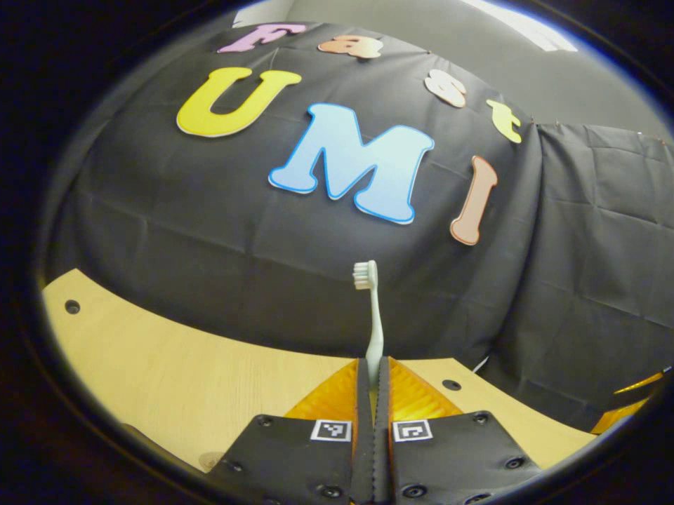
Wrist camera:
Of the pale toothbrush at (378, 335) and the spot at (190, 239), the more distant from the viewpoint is the spot at (190, 239).
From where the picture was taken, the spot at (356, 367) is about 10.9 cm away.
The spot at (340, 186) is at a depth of 59.6 cm.
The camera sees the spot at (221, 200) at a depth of 53.3 cm.
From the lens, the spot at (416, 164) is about 63.3 cm away.
